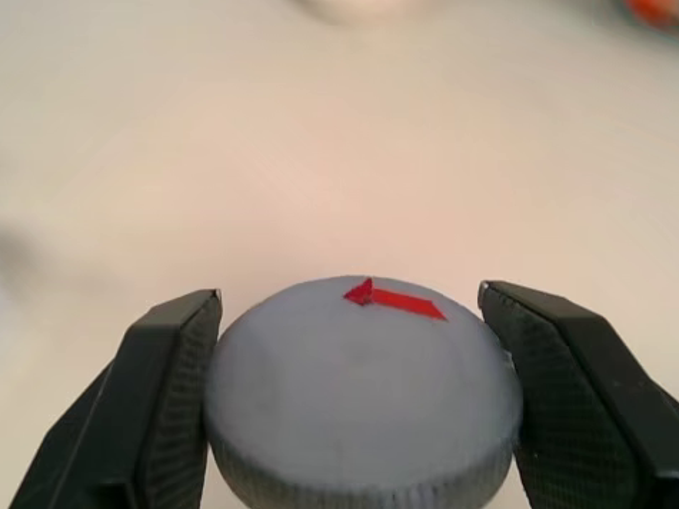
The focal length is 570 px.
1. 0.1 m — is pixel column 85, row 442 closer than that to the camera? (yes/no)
Yes.
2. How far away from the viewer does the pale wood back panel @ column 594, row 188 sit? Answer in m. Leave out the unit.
Not in this picture.
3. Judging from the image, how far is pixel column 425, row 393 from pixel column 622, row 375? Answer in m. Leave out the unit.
0.024
